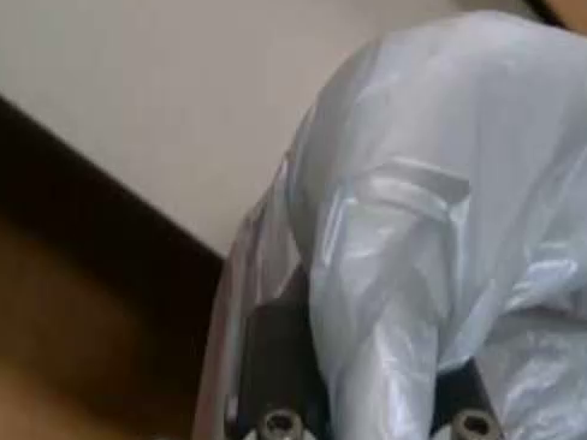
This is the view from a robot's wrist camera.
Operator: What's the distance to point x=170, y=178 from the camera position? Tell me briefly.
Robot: 0.270 m from the camera.
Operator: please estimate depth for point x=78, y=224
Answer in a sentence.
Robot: It's about 0.582 m away.
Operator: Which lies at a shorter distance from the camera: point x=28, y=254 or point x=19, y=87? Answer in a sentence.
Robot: Point x=19, y=87 sits closer.
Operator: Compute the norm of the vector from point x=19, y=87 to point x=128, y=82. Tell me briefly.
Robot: Around 0.046 m.
